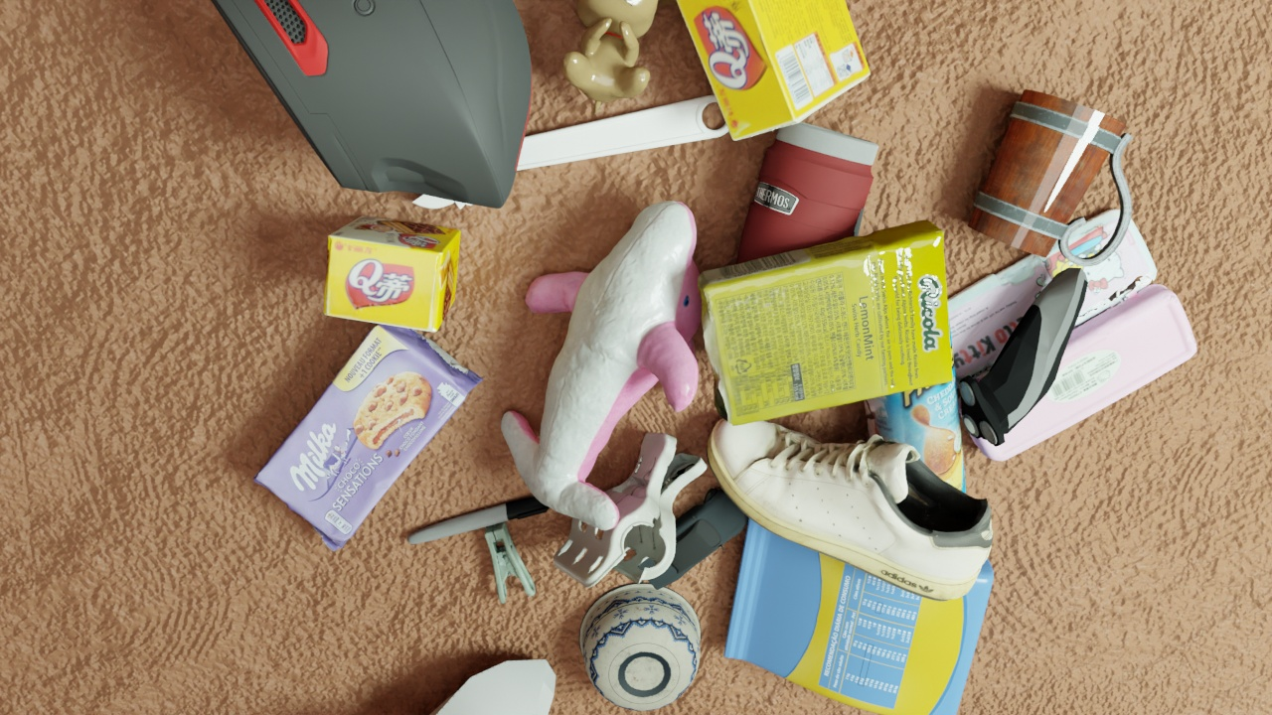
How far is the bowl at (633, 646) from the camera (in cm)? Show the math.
Edge pixels: (642, 583), (642, 711)
Real span ≈ 11.8 cm
Span in pixels = 711 − 583 = 128 px
Focal length ≈ 910 px
Distance from the camera = focal length × real span / span in pixels = 910 × 11.8 / 128 = 83.9 cm
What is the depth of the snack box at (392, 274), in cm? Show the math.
Edge pixels: (326, 276), (458, 276)
Real span ≈ 10.1 cm
Span in pixels = 458 − 326 = 132 px
Distance from the camera = focal length × real span / span in pixels = 910 × 10.1 / 132 = 69.6 cm
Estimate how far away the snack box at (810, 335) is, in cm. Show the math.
Edge pixels: (705, 351), (947, 299)
Real span ≈ 18.4 cm
Span in pixels = √((947 − 705)² + (351 − 299)²) = 248 px
Distance from the camera = focal length × real span / span in pixels = 910 × 18.4 / 248 = 67.5 cm
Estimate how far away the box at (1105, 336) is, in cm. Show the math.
Edge pixels: (973, 444), (1189, 320)
Real span ≈ 21.2 cm
Span in pixels = √((1189 − 973)² + (444 − 320)²) = 249 px
Distance from the camera = focal length × real span / span in pixels = 910 × 21.2 / 249 = 77.5 cm
